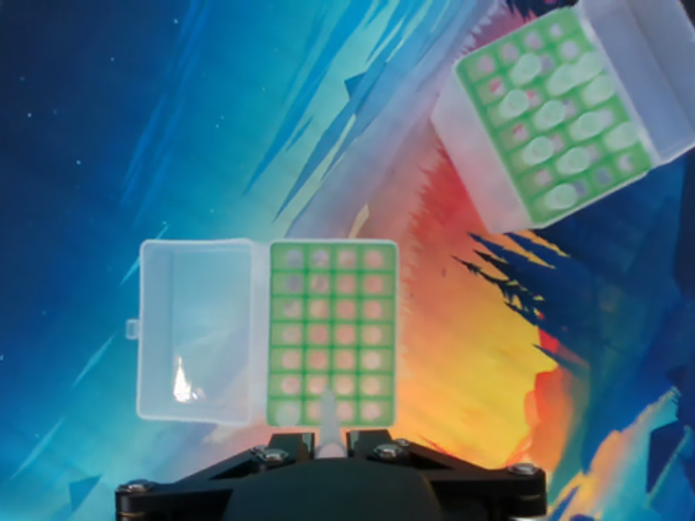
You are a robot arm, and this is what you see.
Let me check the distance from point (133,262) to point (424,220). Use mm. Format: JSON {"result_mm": 254}
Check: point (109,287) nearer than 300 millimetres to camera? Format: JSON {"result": false}
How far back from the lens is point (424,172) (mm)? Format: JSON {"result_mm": 572}
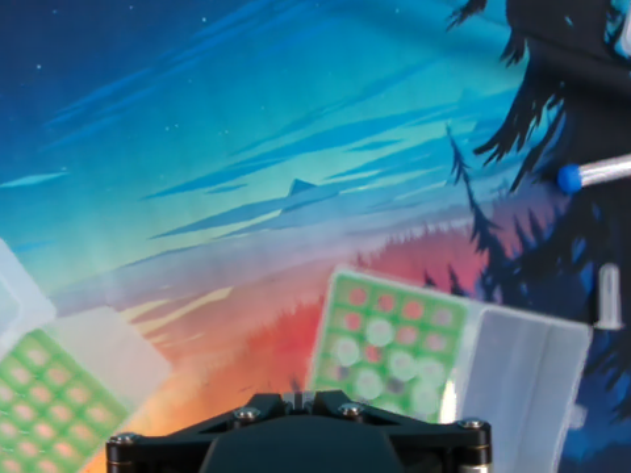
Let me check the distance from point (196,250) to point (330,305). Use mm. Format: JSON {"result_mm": 174}
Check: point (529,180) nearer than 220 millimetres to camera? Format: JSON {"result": false}
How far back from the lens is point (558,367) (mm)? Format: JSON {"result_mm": 433}
